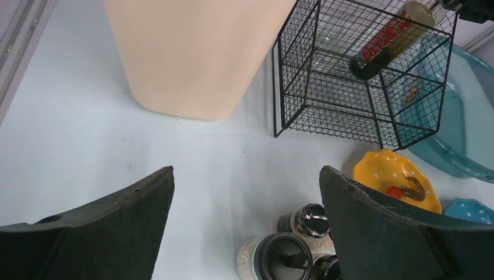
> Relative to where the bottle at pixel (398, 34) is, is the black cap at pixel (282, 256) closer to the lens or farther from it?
Closer
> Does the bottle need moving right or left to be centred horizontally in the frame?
Left
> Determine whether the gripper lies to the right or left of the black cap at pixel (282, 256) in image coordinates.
Left
